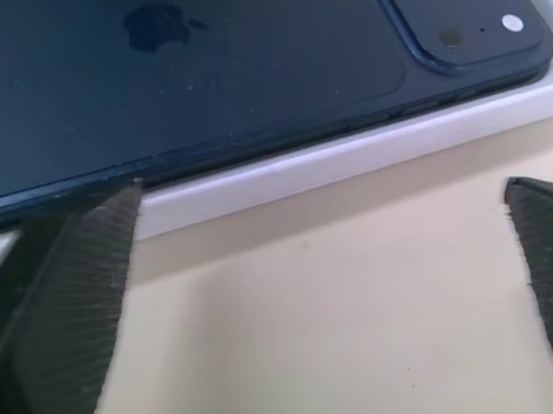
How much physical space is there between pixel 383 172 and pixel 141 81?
0.068m

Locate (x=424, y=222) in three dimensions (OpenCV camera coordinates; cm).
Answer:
(3.9, 0.4, 14.3)

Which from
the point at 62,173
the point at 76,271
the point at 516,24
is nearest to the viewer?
the point at 76,271

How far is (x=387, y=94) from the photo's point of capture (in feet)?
0.440

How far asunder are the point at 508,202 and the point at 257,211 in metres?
0.061

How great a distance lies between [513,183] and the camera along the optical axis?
0.326 feet

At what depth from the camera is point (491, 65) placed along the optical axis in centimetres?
14.3

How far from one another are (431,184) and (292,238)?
0.042 metres

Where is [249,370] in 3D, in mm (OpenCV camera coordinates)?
(-6, 36, 123)

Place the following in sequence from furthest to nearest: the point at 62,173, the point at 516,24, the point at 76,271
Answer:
the point at 516,24
the point at 62,173
the point at 76,271

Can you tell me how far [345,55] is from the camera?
0.451 ft

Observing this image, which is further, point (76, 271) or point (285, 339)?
point (285, 339)

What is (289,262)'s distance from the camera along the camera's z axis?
13.5 centimetres

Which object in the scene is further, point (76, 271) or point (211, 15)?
point (211, 15)

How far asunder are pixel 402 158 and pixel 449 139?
14 millimetres

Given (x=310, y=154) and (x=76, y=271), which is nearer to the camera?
(x=76, y=271)

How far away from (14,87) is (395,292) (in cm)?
10.0

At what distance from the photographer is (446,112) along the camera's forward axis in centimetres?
14.0

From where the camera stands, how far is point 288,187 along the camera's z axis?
136 millimetres

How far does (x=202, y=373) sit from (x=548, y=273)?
7.3cm

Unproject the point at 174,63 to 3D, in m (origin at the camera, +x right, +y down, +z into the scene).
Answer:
(-0.025, -0.035, 0.128)

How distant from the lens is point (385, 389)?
0.124 m

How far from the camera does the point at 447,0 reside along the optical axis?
15.0cm
